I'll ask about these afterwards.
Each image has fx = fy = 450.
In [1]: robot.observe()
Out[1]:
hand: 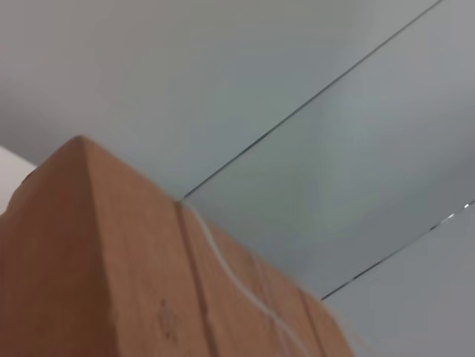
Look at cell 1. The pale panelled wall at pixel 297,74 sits 61.0 cm from the camera.
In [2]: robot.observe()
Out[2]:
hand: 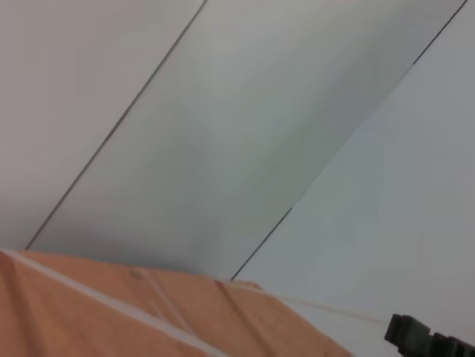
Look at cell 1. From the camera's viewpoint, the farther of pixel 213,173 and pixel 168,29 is pixel 213,173.
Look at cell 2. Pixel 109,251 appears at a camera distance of 67.4 cm.
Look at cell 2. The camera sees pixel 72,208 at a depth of 61.1 cm.
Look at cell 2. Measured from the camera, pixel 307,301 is 74.3 cm away.
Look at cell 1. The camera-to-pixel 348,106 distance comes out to 65.2 cm.
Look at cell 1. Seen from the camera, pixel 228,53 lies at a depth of 57.5 cm.
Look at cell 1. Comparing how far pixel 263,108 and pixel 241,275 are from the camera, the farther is pixel 263,108.
